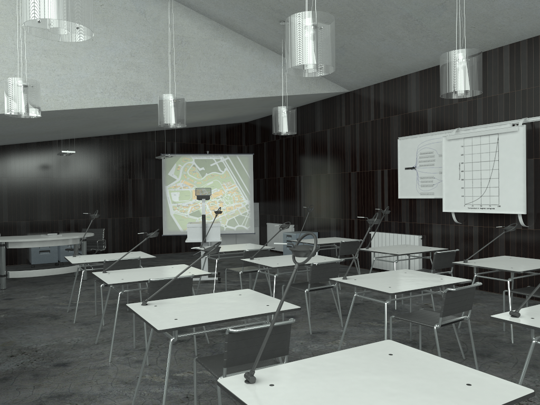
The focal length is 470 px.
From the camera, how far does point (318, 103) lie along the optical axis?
31.2 ft

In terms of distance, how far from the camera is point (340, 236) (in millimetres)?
8954

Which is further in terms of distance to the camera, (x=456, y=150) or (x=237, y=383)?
(x=456, y=150)

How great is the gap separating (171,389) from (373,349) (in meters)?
1.79

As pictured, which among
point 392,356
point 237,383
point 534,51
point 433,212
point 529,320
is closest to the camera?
point 237,383

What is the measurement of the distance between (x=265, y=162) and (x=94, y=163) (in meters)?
3.87

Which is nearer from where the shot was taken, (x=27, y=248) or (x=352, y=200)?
(x=352, y=200)

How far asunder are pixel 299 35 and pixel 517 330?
351 centimetres

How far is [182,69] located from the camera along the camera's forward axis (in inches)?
276

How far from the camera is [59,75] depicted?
611 cm

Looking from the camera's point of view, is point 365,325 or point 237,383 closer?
point 237,383

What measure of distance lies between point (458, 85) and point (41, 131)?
6.81m

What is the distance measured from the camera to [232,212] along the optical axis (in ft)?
34.2

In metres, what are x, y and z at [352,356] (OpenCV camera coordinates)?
(0.35, 0.66, 2.01)

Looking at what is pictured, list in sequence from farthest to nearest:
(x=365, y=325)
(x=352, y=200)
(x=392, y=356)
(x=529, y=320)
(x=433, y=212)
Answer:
(x=352, y=200) → (x=433, y=212) → (x=365, y=325) → (x=529, y=320) → (x=392, y=356)

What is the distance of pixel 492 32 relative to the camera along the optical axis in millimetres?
5908

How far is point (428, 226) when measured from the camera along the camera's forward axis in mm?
7157

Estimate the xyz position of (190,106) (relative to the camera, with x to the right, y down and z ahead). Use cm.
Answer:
(-130, -156, 761)

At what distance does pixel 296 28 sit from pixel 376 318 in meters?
3.20

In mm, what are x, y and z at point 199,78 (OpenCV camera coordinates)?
(-1074, -1886, 7134)

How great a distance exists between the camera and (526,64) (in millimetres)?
5856

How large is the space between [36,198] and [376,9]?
750 centimetres

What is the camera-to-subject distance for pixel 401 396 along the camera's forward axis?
161 centimetres
